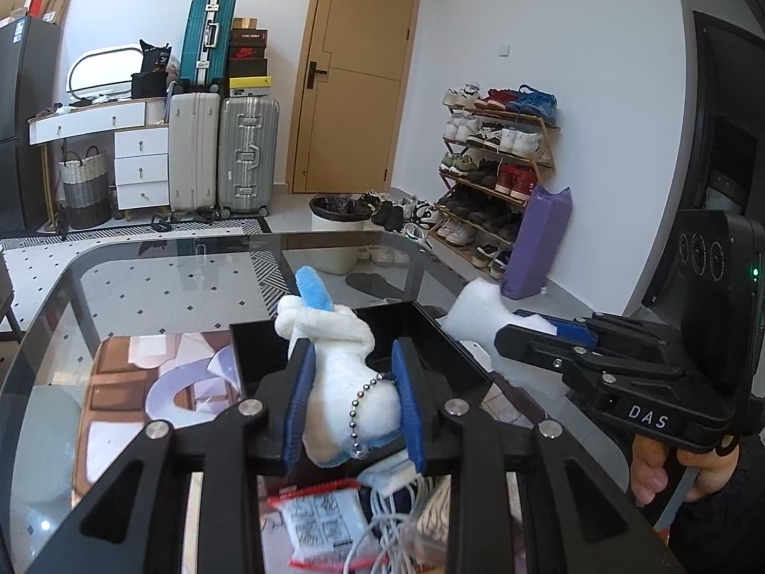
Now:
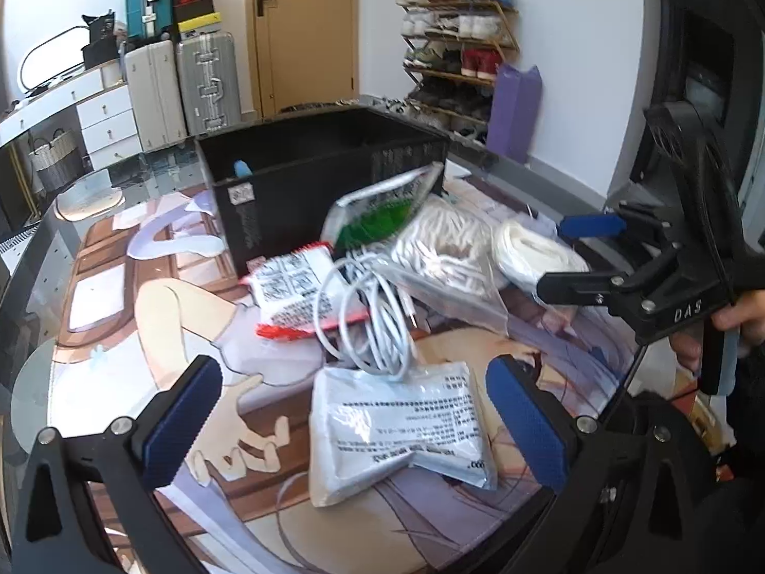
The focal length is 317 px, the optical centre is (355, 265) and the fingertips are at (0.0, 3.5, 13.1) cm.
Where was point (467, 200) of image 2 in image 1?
[490, 409]
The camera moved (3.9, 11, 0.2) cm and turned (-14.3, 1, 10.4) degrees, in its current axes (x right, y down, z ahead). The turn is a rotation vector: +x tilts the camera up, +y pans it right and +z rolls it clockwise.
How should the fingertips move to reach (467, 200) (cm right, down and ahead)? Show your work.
Same point in image 1: (490, 409)
Lens distortion: too large to triangulate
Estimated depth ≈ 29.7 cm
Right of the camera ≈ 11.1 cm
Down from the camera ≈ -6.5 cm
Offset = (right, down, depth) − fingertips = (11.1, -6.5, 29.7) − (0.0, 3.5, 13.1) = (11.1, -10.0, 16.6) cm
Is that point where the fingertips would close? no
